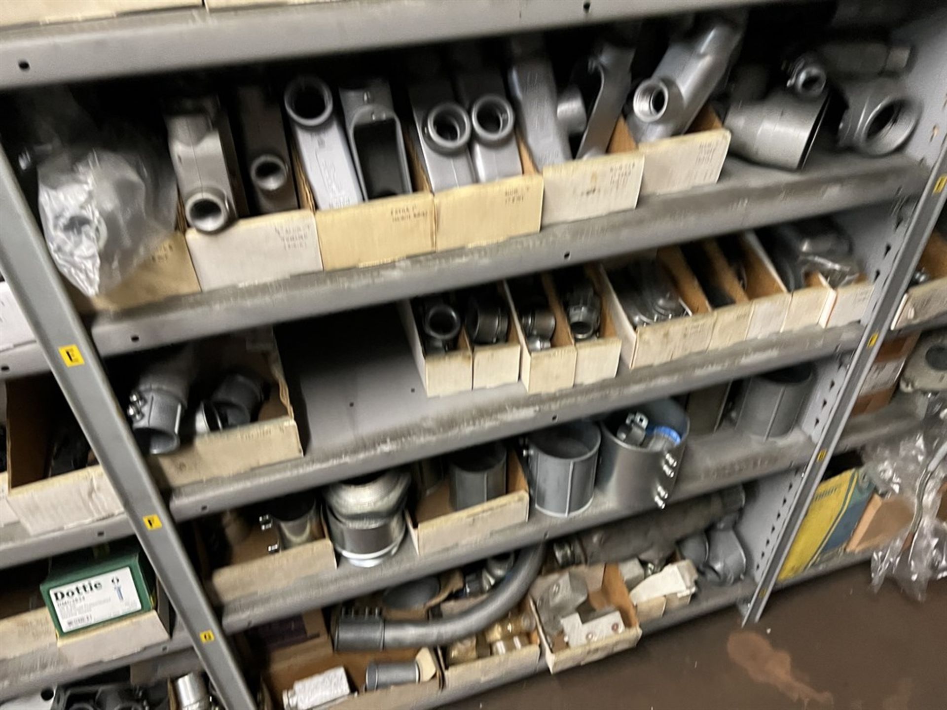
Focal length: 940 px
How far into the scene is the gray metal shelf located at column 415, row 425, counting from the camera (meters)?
1.197 m
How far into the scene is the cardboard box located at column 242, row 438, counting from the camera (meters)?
1.099 m
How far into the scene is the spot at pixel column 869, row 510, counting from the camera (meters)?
1.663 m
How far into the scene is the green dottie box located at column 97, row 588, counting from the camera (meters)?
1.161 m
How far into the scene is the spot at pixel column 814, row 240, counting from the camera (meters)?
1.353 m
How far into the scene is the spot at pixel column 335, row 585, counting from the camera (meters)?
1.298 m
